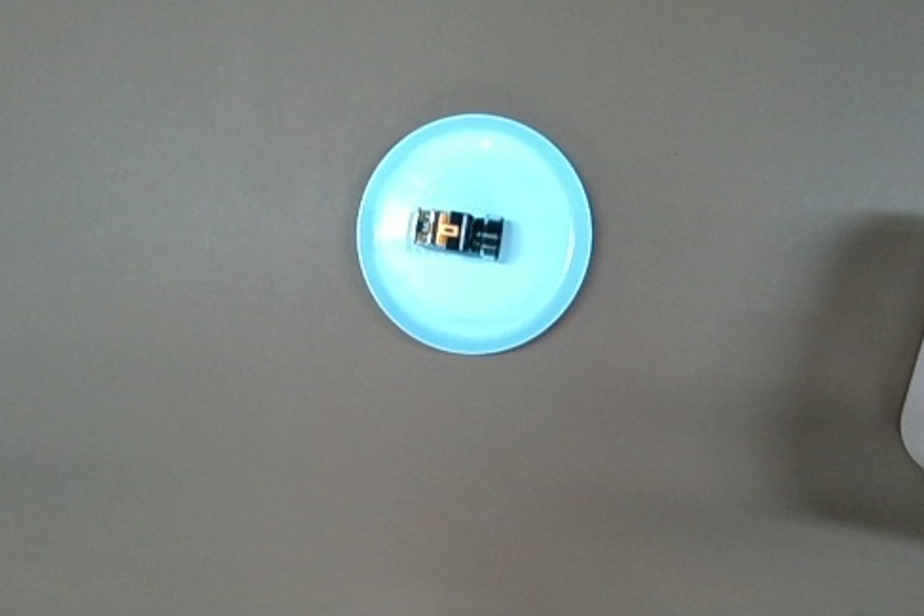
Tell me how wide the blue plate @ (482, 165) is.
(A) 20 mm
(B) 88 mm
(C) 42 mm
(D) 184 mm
(D)
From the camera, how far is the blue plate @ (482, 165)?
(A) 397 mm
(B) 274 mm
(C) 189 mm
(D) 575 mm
(D)
